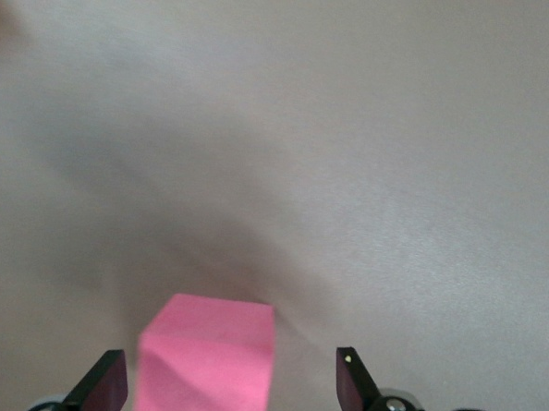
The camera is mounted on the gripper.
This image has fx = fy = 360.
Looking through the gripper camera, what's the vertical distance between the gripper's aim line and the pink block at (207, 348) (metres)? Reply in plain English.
Seen from the wrist camera, the pink block at (207, 348) sits off the gripper axis vertically, at 0.009 meters up.
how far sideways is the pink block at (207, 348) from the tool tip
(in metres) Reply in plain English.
The lateral move that lines the hand up with the pink block at (207, 348) is 0.009 meters to the left.
